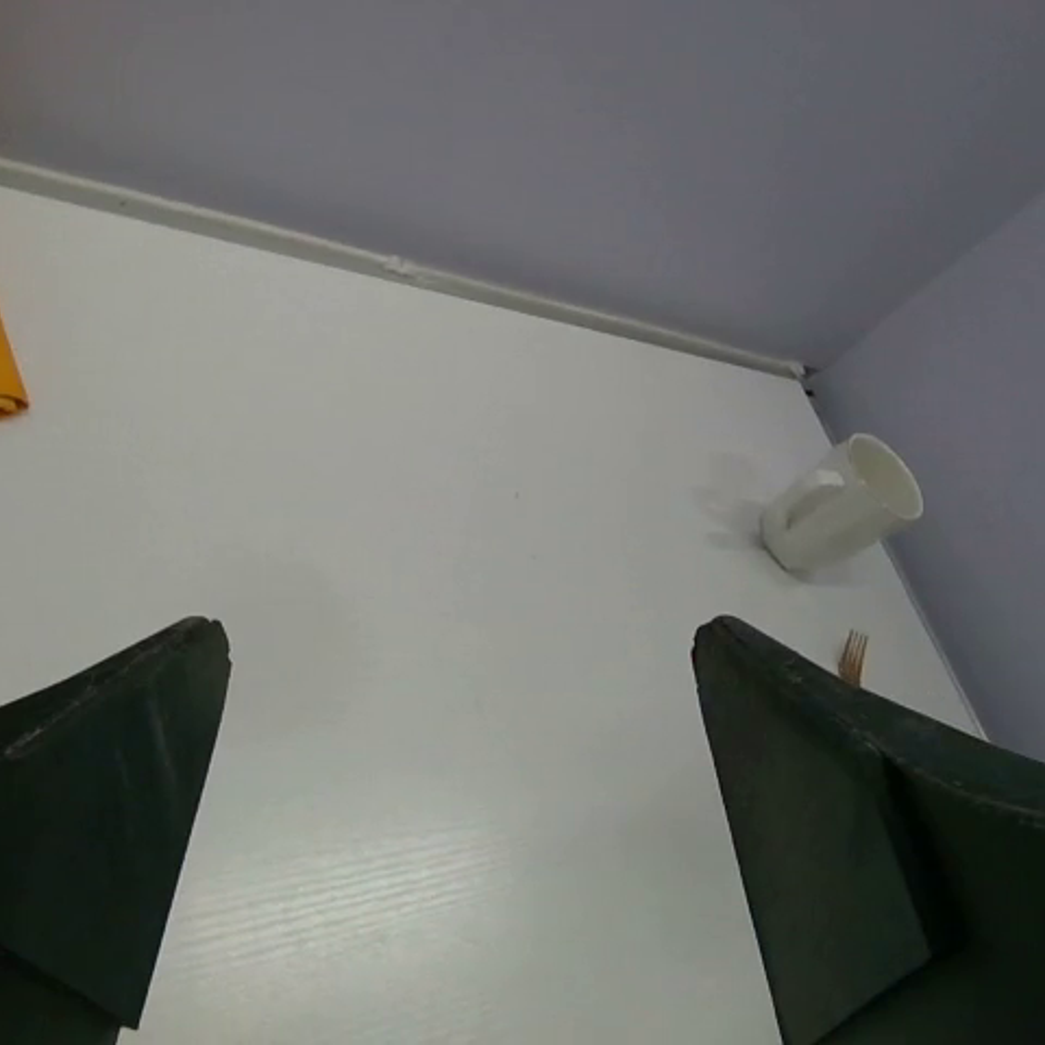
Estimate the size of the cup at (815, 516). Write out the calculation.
Real size ≈ 12.9 cm
Endpoints: (765, 545), (905, 466)
Size in the image = √((905 - 765)² + (545 - 466)²) = 161 px
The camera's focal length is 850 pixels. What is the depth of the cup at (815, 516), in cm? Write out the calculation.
Distance = focal length × real size / size in the image = 850 × 12.9 / 161 = 68.1 cm
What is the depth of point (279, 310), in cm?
58.0
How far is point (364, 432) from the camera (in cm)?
56.0
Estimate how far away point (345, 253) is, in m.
0.655
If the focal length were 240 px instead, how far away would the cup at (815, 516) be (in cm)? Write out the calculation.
Distance = focal length × real size / size in the image = 240 × 12.9 / 161 = 19.2 cm
